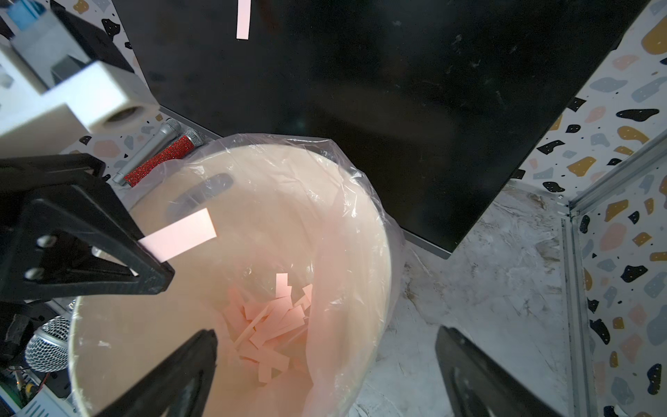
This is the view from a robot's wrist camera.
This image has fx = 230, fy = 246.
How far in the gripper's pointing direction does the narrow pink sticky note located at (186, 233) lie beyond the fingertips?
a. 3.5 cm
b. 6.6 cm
b
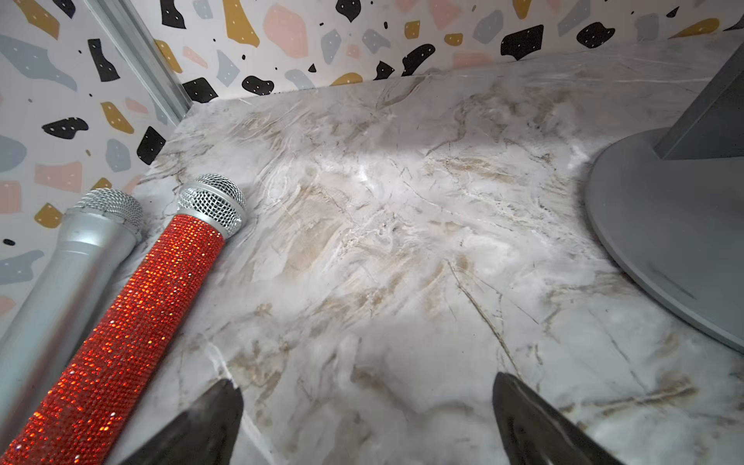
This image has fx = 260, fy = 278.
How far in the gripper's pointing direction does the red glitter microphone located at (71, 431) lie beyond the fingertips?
1.2 cm
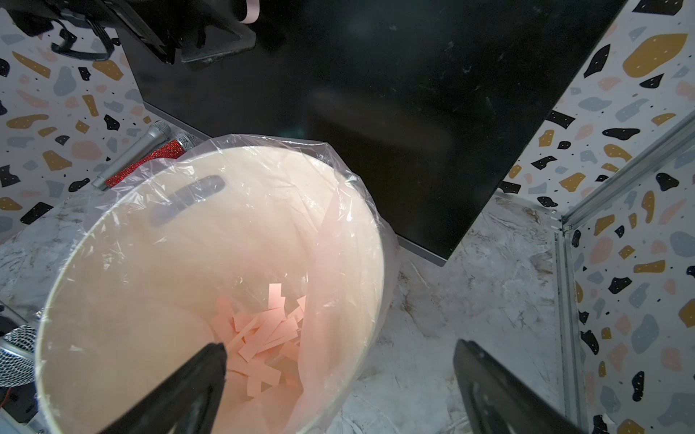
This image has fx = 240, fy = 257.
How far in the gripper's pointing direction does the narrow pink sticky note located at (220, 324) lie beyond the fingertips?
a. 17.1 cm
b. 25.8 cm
a
